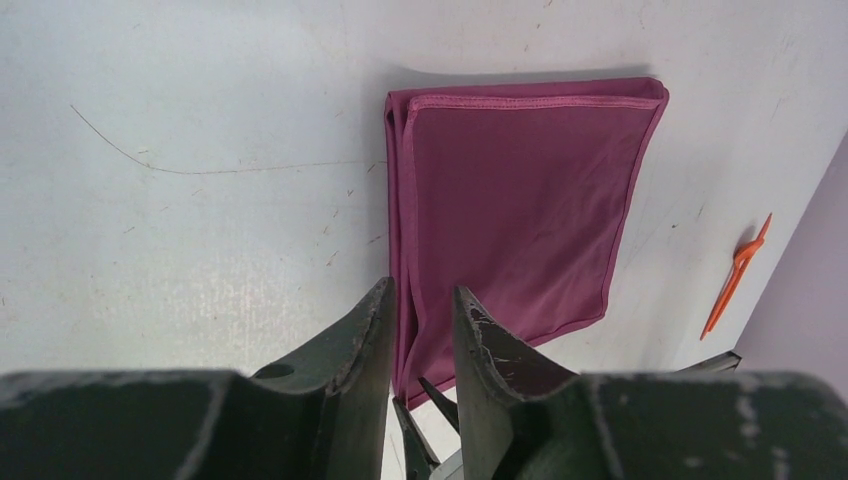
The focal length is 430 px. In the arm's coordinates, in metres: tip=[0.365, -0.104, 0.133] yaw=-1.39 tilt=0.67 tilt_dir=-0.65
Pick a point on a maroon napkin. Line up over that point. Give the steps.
Maroon napkin: pixel (516, 155)
Where the gripper would land: (314, 193)
Error right in the picture ≈ 0.143 m
Error up in the picture ≈ 0.003 m
Picture right, in the arm's axes = (cos(yaw), sin(yaw)) = (cos(-1.39), sin(-1.39)) = (0.180, -0.984)
Picture up, in the arm's axes = (-sin(yaw), cos(yaw)) = (0.984, 0.180)
Move = error right * picture right + error up * picture up = 0.143 * (0.180, -0.984) + 0.003 * (0.984, 0.180) = (0.029, -0.140) m
Target = tip + move = (0.365, -0.104) + (0.029, -0.140) = (0.394, -0.244) m
Length of the move = sqrt(0.029^2 + (-0.140)^2) = 0.143 m
Lined up already (within 0.02 m)? 0.143 >= 0.02, so no
